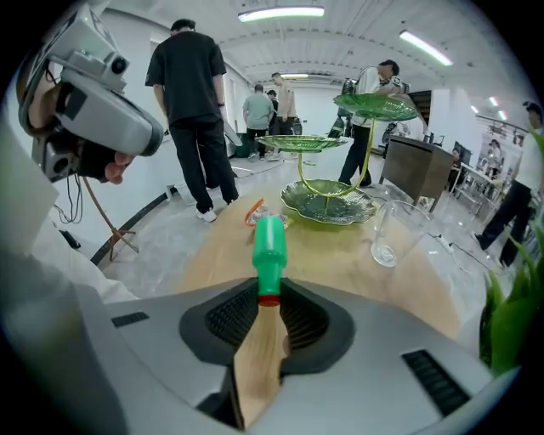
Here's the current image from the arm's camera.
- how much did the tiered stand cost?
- Can't tell from the photo.
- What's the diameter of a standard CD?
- A standard CD is 120 mm (12 cm) across.
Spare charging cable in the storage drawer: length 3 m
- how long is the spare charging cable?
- 3 m
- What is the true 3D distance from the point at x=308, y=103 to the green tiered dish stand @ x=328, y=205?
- About 202.7 inches, straight-line.
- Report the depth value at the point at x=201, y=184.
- About 37.2 inches from the camera.
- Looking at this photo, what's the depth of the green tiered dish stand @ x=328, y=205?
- I'd estimate 13.4 inches.
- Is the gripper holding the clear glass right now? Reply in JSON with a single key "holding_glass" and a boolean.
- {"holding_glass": false}
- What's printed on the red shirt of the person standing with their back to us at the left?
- That person's shirt is black, not red, and I can't see any print on its back.
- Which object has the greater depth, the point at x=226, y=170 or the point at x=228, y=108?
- The point at x=228, y=108, it's more distant.
